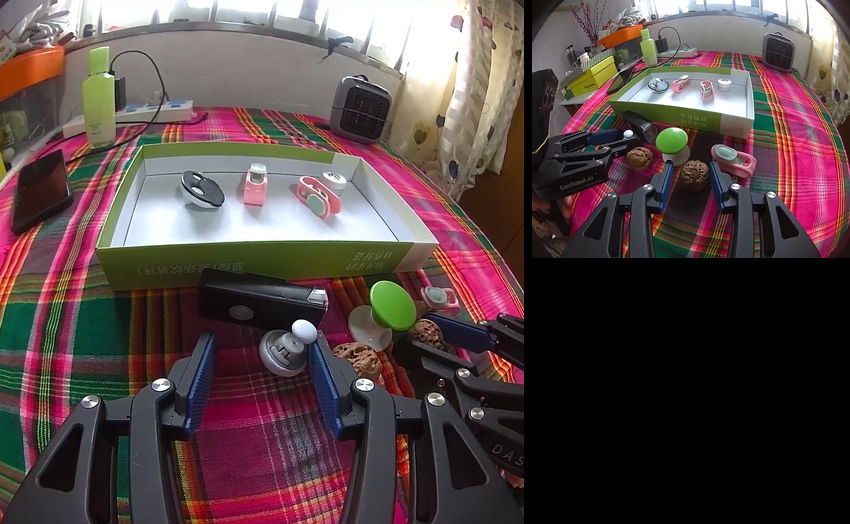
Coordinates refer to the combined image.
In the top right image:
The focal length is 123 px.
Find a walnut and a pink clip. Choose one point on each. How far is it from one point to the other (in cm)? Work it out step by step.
Walnut: pixel (694, 174), depth ≈ 10.5 cm
Pink clip: pixel (733, 160), depth ≈ 11.0 cm
Difference in the image plane ≈ 3.9 cm
Depth difference = 11.0 − 10.5 = 0.5 cm
Distance = √(difference in the image plane² + depth difference²) = √(3.9² + 0.5²) = 3.9 cm
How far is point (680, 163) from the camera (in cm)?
13.5
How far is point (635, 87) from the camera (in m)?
0.249
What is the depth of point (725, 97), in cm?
20.5
